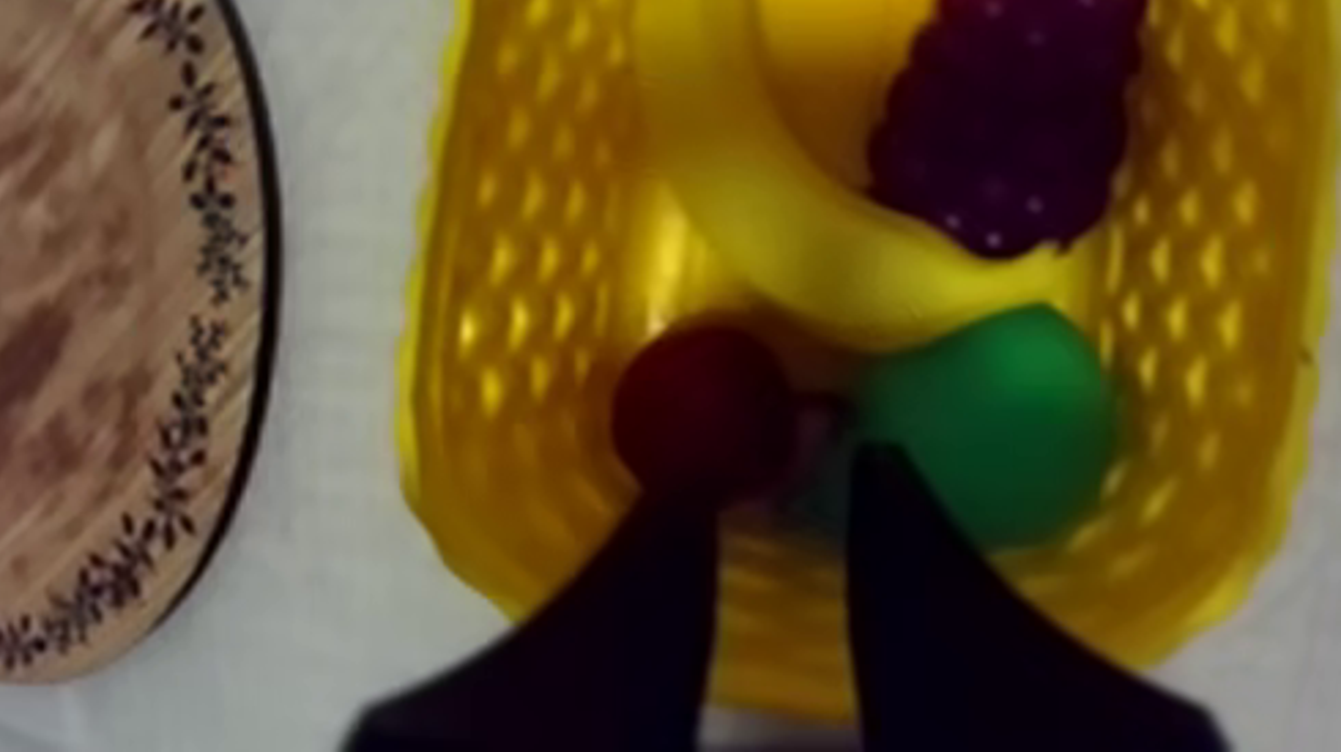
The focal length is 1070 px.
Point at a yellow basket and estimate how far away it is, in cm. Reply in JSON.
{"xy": [507, 272], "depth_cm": 23.3}
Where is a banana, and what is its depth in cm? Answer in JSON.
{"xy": [718, 108], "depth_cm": 28.1}
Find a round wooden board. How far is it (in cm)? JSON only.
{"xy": [42, 272], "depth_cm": 30.2}
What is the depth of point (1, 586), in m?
0.291
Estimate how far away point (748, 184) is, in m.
0.279
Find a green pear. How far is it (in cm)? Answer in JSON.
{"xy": [997, 433], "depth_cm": 24.4}
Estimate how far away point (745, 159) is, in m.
0.280
